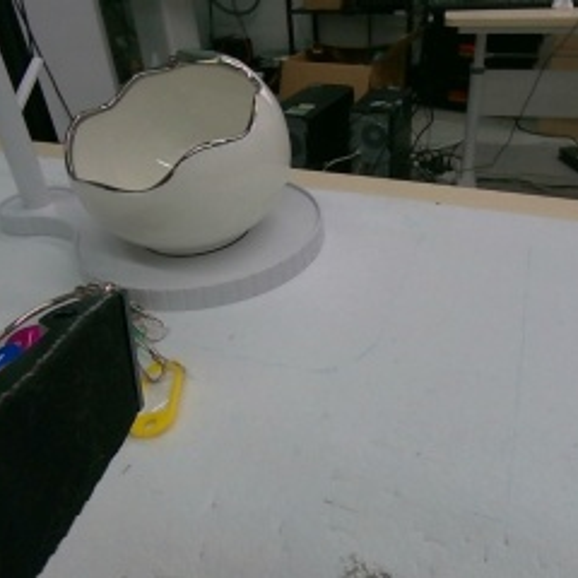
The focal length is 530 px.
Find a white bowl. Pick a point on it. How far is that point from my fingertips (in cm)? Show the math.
Where the fingertips would meet: at (371, 318), depth ≈ 11.2 cm
White bowl: at (150, 150), depth ≈ 36.1 cm
Ahead = object depth − fingertip depth = 36.1 − 11.2 = 24.9 cm
Right of the fingertips ≈ -13.3 cm
Down from the fingertips ≈ -10.2 cm
Total distance = √(ahead² + right² + down²) = √(24.9² + (-13.3)² + (-10.2)²) = 30.0 cm
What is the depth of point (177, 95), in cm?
35.0
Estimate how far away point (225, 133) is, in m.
0.351
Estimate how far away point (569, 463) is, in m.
0.209
